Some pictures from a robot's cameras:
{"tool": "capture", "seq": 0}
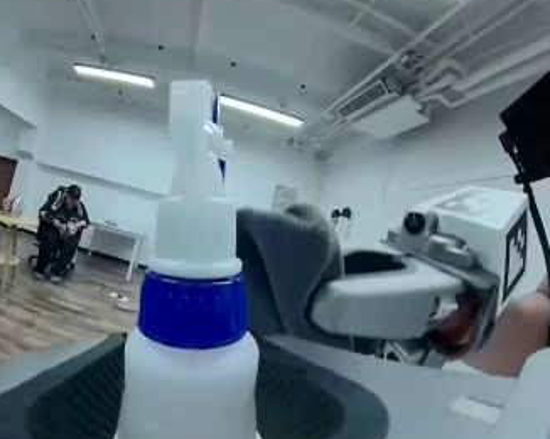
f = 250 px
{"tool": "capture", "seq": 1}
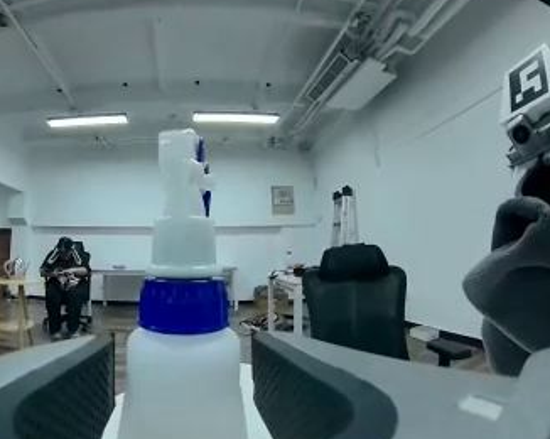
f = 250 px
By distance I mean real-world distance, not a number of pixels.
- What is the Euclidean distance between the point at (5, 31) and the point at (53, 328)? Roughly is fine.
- ~3.4 meters
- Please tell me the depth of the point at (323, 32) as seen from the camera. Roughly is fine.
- ~2.7 meters
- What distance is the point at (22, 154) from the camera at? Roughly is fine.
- ~3.0 meters
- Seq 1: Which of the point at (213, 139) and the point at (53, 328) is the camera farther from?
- The point at (213, 139)
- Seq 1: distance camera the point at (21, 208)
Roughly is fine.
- ~3.0 meters
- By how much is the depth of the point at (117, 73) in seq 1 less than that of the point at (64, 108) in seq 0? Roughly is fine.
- 0.7 meters
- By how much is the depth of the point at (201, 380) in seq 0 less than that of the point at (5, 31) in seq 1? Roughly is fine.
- 1.2 meters
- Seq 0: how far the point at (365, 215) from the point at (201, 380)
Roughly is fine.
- ~4.0 meters
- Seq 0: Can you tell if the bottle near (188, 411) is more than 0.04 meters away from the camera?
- Yes
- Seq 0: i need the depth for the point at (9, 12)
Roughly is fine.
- ~1.6 meters
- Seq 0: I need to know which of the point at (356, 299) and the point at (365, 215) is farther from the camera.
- The point at (365, 215)
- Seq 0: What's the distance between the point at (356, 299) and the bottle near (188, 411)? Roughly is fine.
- ~0.1 meters
